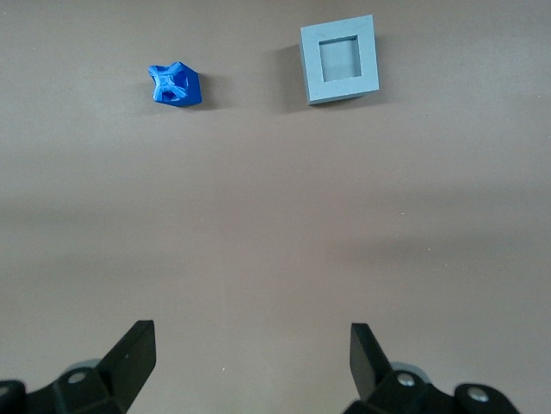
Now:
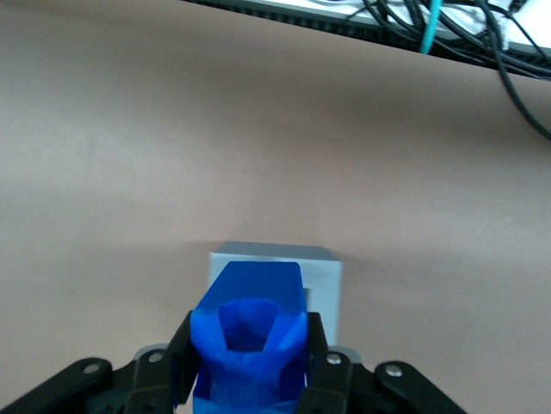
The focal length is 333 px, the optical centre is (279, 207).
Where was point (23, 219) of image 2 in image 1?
[171, 58]
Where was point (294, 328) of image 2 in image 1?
moved
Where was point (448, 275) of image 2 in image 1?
[439, 33]
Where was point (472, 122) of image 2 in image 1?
out of view
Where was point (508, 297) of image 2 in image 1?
[481, 39]
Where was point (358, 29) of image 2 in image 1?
out of view
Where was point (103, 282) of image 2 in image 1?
[227, 86]
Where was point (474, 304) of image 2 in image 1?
[458, 49]
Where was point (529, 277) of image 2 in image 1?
[495, 22]
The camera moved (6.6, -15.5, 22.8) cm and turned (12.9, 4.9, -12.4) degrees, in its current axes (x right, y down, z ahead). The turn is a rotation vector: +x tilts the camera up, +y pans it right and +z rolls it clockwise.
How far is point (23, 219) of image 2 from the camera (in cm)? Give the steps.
Match in image 1: (171, 58)
Lens distortion: small
Corrected for the turn = (171, 58) rotated by (-12.9, -4.9, 12.4) degrees = (174, 117)
Shift in x = 174 - 23 = 151 px
Pixels from centre = 174 - 279 = -105 px
Depth = (focal length * move right - pixels from centre * move ahead) / shift = (333 * 6.6 - (-105) * 22.8) / 151 = (2197.8 - (-2394)) / 151 = 4591.8 / 151 = 30.4 cm
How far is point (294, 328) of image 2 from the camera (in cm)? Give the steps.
Match in image 1: it moved, so can't triangulate
Depth: about 12.7 cm
